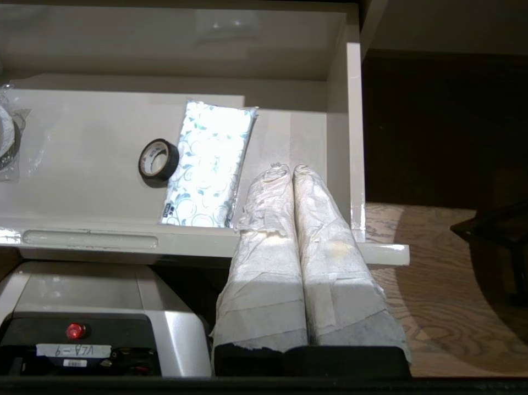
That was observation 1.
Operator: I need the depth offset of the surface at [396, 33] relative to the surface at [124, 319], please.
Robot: About -11.0 cm.
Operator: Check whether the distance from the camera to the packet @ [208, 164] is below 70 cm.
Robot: Yes.
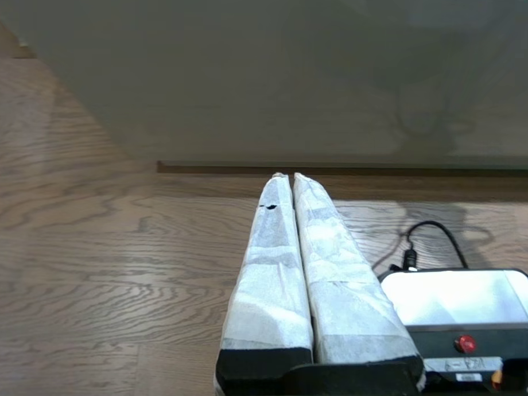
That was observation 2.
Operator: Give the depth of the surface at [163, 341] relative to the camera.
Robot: About 84.8 cm.
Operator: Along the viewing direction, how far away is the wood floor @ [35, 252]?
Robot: About 90.3 cm.
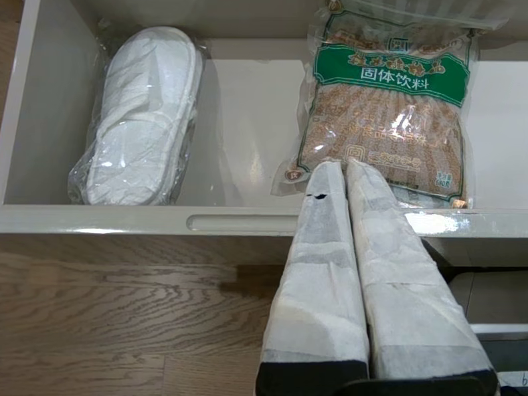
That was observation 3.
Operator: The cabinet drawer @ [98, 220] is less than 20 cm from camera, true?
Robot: No.
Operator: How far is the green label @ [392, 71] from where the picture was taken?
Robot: About 52.0 cm.
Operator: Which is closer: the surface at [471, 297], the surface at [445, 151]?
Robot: The surface at [445, 151].
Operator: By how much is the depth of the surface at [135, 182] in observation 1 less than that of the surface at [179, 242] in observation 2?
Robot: 38.4 cm.
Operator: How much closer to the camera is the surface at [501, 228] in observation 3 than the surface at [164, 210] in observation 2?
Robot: 64.2 cm.
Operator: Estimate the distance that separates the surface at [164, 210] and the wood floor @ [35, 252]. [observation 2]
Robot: About 32.8 cm.
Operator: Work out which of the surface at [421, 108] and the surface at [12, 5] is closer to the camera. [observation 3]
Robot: The surface at [421, 108].
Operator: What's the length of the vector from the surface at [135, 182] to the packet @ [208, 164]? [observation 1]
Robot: About 12.1 cm.
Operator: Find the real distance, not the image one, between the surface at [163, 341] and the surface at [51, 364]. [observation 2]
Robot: About 25.6 cm.
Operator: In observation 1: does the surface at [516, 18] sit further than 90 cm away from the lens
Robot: No.
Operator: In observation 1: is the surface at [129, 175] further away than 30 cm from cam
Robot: Yes.
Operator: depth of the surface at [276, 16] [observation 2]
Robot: About 47.0 cm.
